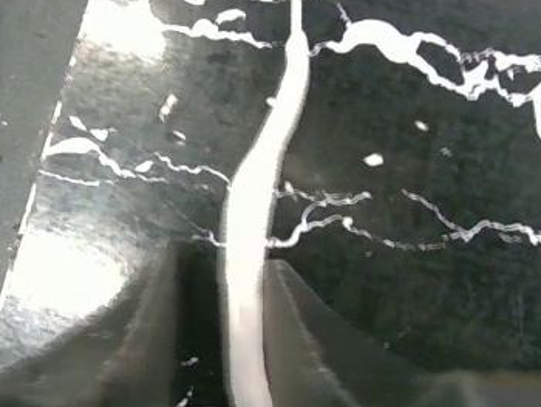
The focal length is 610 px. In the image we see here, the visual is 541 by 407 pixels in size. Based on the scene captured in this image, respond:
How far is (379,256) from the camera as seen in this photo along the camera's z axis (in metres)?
0.16

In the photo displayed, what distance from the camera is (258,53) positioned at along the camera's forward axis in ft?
0.51

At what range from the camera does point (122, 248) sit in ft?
0.49

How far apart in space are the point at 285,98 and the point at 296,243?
0.04m

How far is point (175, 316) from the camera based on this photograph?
0.13 meters

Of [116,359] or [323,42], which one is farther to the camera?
[323,42]

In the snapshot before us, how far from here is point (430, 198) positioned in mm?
158

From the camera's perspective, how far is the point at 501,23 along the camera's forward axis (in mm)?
161

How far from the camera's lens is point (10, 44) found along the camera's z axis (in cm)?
15.2

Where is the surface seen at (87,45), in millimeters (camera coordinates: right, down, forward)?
(-47, -40, 151)

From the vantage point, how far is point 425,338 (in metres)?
0.16

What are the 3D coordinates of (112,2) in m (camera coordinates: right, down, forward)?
(-0.041, -0.052, 0.152)

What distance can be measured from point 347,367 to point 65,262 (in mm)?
92

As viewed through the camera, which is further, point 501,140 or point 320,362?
point 501,140

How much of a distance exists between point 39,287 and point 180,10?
79mm

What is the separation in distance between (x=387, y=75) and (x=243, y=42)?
38 millimetres

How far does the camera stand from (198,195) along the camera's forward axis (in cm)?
15.3

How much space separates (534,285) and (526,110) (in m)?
0.04

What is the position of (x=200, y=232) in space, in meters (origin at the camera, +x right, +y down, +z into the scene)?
(-0.018, 0.007, 0.153)

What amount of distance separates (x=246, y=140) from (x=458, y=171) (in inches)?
2.17
